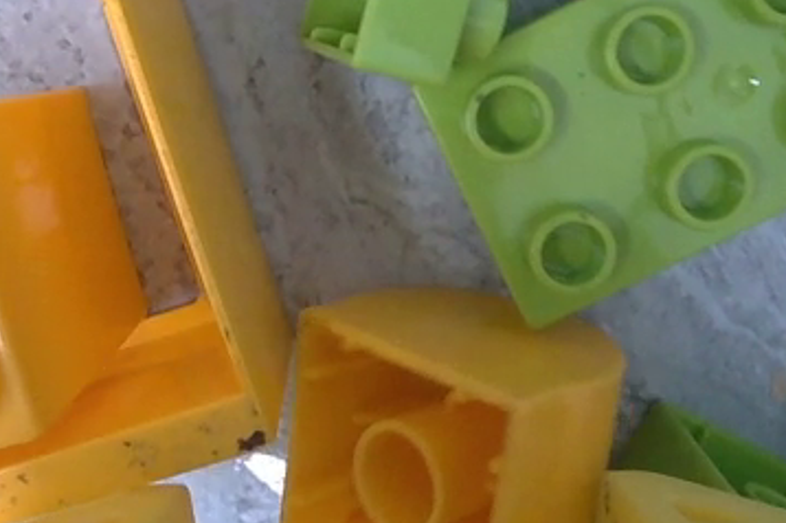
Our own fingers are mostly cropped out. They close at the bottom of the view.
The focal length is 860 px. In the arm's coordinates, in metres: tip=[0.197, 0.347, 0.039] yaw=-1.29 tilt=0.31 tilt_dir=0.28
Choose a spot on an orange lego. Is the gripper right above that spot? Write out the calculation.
Orange lego: pixel (451, 427)
Where the gripper would land: (396, 508)
Gap right in the picture ~ 0.006 m
Gap up in the picture ~ 0.010 m
Picture right, in the arm's axes = (cos(yaw), sin(yaw)) = (cos(-1.29), sin(-1.29)) = (0.277, -0.961)
Picture up, in the arm's axes = (-sin(yaw), cos(yaw)) = (0.961, 0.277)
Move = gap right * picture right + gap up * picture up = 0.006 * (0.277, -0.961) + 0.010 * (0.961, 0.277) = (0.011, -0.003) m
Goal = tip + move = (0.197, 0.347) + (0.011, -0.003) = (0.208, 0.344) m
Length of the move = sqrt(0.011**2 + (-0.003)**2) = 0.011 m
Lined up (within 0.02 m)? 0.011 < 0.02, so yes
